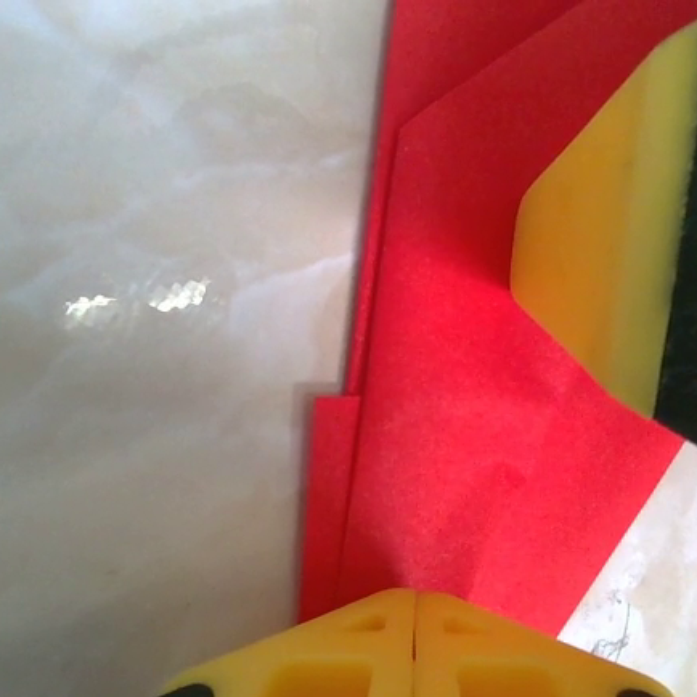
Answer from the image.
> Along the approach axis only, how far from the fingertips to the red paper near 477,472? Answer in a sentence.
Projected onto the approach axis, the distance from the fingertips to the red paper near 477,472 comes to 0.017 metres.
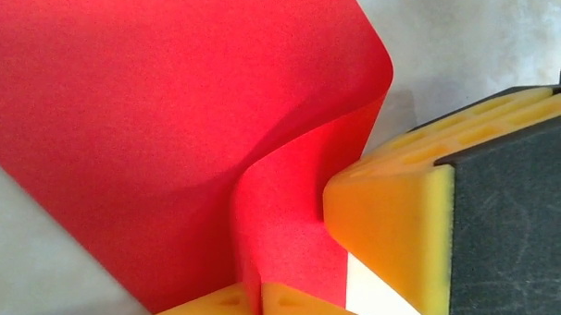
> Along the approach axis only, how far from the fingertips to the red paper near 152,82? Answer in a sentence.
Projected onto the approach axis, the distance from the fingertips to the red paper near 152,82 comes to 0.011 metres.
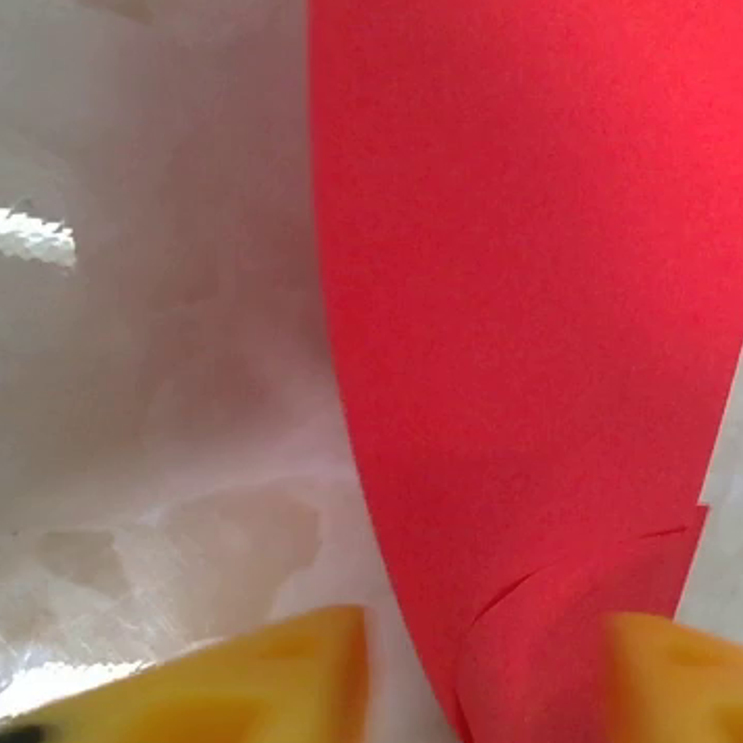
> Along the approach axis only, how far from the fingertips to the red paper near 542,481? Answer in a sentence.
Projected onto the approach axis, the distance from the fingertips to the red paper near 542,481 comes to 0.034 metres.
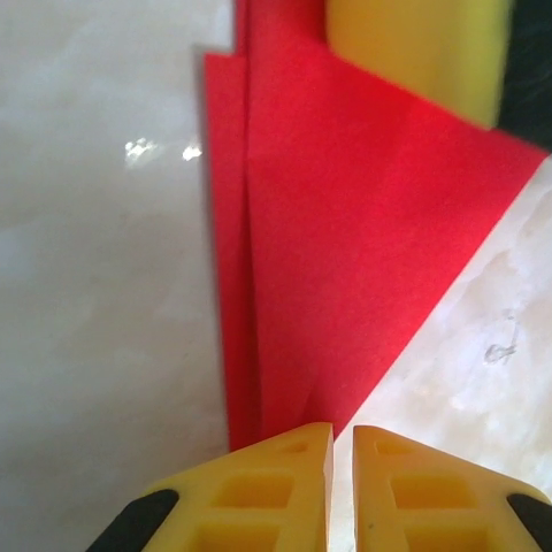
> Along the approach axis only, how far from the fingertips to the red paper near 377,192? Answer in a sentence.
Projected onto the approach axis, the distance from the fingertips to the red paper near 377,192 comes to 0.021 metres.
